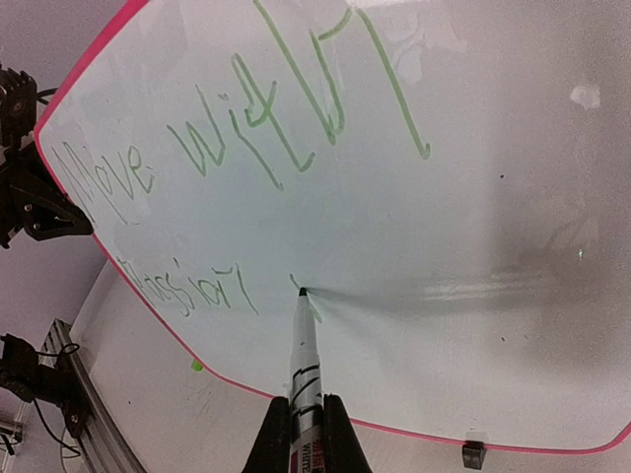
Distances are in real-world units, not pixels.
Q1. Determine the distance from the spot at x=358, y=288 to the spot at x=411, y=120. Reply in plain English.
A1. The distance is about 7cm.

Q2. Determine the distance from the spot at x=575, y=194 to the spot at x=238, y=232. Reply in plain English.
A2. The distance is about 12cm.

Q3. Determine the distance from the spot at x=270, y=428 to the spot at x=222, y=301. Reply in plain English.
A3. The distance is about 12cm.

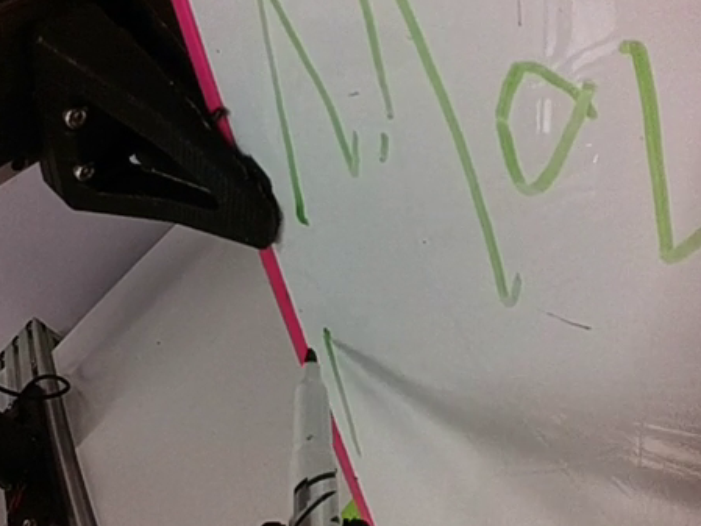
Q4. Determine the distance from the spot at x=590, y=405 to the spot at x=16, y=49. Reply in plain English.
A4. The distance is about 15cm.

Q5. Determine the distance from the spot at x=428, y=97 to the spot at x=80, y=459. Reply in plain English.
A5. The distance is about 47cm.

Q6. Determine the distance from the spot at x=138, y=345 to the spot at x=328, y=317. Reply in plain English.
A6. The distance is about 41cm.

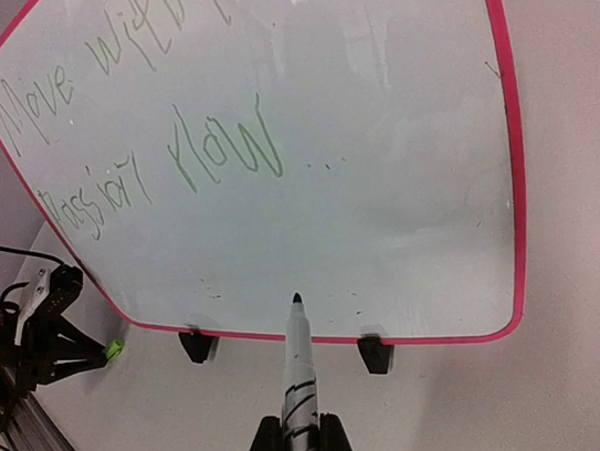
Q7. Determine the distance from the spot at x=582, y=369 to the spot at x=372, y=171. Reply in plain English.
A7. The distance is about 19cm.

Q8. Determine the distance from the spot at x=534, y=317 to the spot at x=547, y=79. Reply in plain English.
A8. The distance is about 25cm.

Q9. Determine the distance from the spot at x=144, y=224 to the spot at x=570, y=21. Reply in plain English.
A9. The distance is about 51cm.

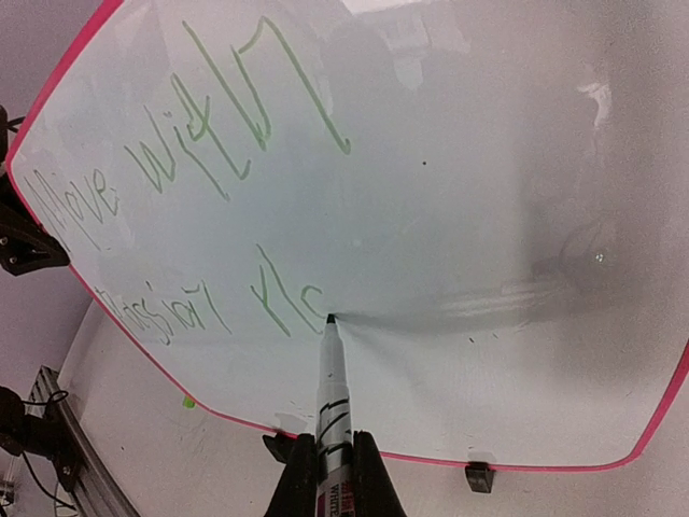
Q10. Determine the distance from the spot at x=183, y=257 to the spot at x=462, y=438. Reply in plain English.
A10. The distance is about 16cm.

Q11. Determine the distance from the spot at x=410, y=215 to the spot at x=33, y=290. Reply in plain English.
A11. The distance is about 74cm.

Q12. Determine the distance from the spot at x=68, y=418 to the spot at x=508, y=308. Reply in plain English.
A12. The distance is about 66cm.

